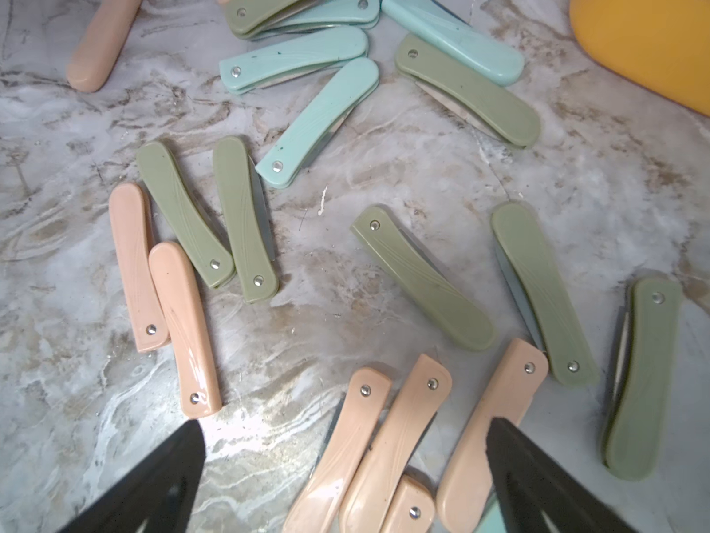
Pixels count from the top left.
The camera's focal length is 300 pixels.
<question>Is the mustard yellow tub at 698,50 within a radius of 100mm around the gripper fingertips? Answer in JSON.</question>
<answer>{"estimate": false}</answer>
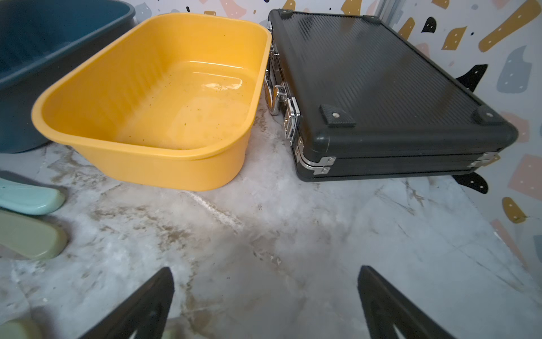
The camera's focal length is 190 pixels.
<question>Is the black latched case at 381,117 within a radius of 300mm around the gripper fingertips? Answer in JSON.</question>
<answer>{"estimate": true}</answer>
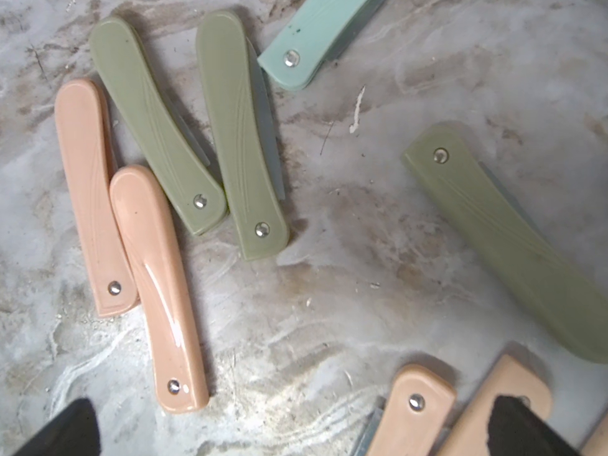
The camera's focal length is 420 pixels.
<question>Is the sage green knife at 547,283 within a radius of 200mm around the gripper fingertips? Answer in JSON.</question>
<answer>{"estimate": true}</answer>
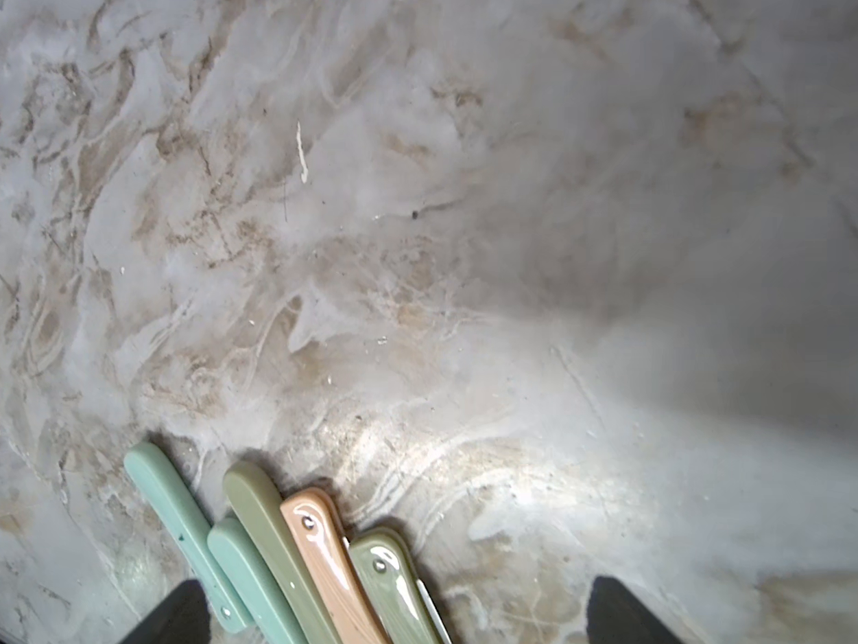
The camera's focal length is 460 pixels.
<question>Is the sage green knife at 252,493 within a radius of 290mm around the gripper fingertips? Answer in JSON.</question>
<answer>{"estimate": true}</answer>
